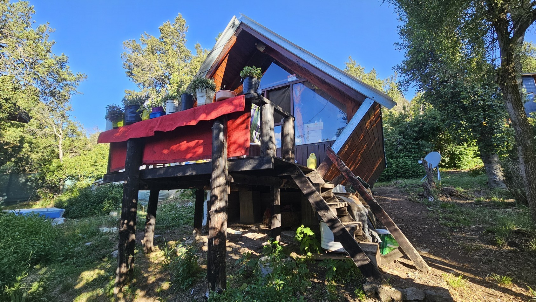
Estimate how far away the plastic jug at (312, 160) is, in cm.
528.5
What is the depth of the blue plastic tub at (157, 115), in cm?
447.7
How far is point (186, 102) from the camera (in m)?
4.449
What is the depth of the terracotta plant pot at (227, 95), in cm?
382.2
